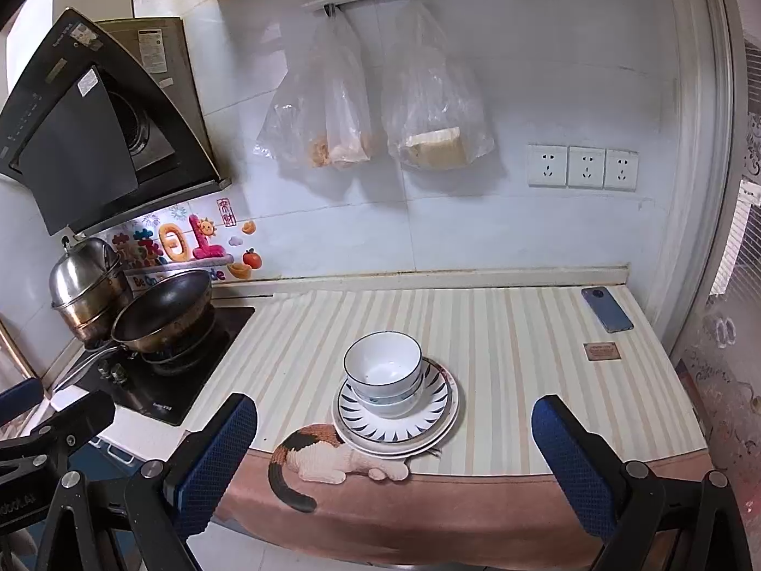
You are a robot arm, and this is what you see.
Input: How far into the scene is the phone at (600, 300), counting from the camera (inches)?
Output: 26in, roughly.
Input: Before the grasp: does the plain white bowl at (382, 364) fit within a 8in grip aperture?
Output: Yes
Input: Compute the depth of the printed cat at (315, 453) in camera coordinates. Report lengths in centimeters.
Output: It's 49cm away.
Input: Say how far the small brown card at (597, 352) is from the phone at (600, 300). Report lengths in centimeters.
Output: Somewhere around 16cm.
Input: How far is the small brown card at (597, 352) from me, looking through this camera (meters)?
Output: Estimated at 0.56m.
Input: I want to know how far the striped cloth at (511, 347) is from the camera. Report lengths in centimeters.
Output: It's about 62cm away.
